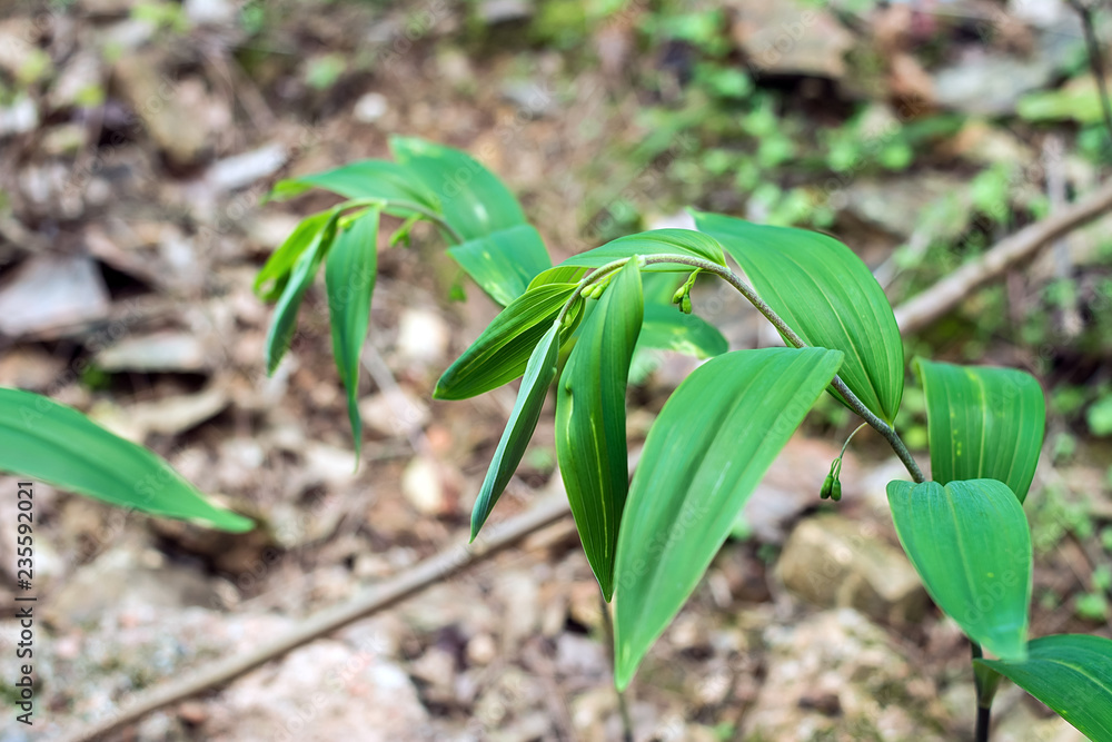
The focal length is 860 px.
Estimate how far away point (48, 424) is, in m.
0.22
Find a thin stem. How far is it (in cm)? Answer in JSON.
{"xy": [798, 344], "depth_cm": 26.0}
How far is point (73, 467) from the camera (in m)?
0.22
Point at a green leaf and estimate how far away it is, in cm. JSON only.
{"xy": [702, 478], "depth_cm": 21.1}
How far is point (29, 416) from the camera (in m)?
0.22
